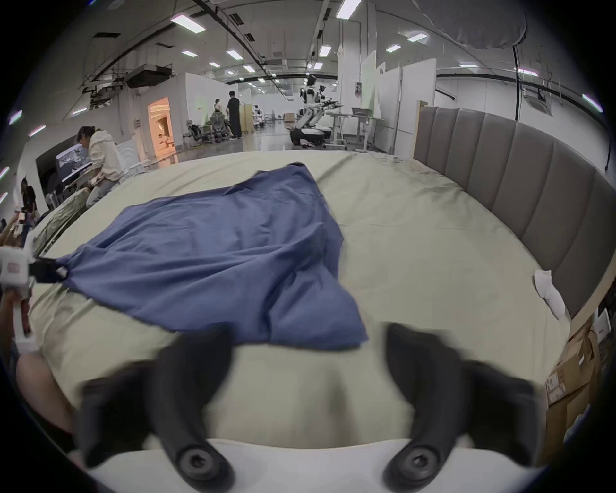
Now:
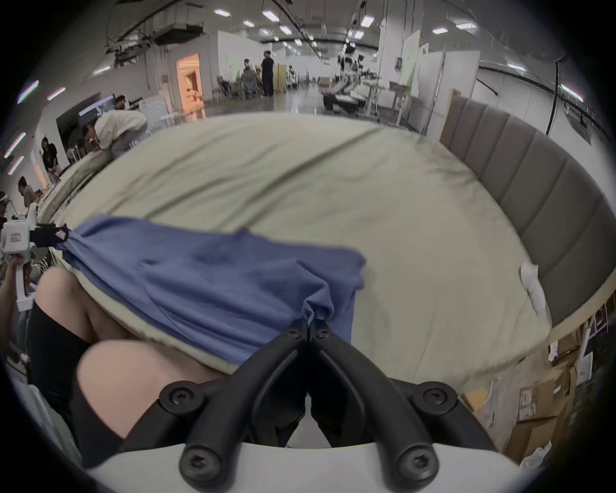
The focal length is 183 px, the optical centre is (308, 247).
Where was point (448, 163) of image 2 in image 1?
[430, 179]
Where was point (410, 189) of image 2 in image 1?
[405, 222]
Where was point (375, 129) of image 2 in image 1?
[348, 156]
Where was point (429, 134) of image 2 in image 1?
[398, 154]
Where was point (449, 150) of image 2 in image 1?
[426, 165]
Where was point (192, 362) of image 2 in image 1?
out of view
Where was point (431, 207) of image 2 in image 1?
[434, 239]
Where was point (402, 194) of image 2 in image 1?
[397, 230]
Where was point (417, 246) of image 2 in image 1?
[434, 302]
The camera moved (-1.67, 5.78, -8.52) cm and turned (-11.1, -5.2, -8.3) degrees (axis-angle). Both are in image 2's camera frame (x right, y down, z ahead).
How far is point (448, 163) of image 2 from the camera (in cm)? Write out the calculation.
Same point in image 1: (430, 179)
Lens distortion: too large to triangulate
Estimated depth ≈ 55.8 cm
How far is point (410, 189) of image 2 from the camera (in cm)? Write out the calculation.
Same point in image 1: (405, 222)
Lens distortion: too large to triangulate
Estimated depth ≈ 38.1 cm
